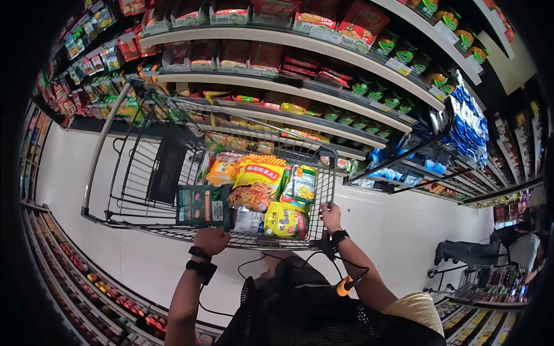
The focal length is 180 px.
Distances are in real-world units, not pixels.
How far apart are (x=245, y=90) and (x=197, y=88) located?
0.791 ft

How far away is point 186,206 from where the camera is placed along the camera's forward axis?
0.659 metres

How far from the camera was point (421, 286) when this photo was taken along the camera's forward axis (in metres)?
1.346

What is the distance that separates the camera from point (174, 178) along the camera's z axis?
2.079ft

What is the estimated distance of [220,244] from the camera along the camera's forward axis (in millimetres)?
429

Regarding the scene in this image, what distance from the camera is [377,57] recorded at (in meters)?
0.416

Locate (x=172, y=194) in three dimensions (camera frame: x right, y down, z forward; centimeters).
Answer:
(-48.1, 7.3, 61.8)

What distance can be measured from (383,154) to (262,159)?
27.94 inches

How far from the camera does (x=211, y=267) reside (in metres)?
0.393

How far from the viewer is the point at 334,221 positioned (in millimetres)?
516

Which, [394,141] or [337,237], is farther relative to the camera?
[394,141]

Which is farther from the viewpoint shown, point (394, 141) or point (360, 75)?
point (394, 141)

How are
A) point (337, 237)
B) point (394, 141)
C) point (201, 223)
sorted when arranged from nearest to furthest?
point (337, 237)
point (201, 223)
point (394, 141)

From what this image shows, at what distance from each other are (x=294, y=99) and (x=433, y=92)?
0.594 m

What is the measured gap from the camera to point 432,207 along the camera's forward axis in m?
1.419

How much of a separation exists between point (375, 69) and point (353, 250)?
53.1 cm

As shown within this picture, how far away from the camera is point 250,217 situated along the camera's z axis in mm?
747

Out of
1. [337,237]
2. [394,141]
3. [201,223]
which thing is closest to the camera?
[337,237]

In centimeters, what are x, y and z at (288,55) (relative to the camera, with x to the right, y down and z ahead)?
(0.1, -41.1, 49.3)

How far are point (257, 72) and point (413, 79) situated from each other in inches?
22.46

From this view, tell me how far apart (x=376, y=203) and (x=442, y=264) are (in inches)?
57.16

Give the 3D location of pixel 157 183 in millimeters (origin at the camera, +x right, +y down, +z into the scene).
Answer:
(-495, 25, 538)
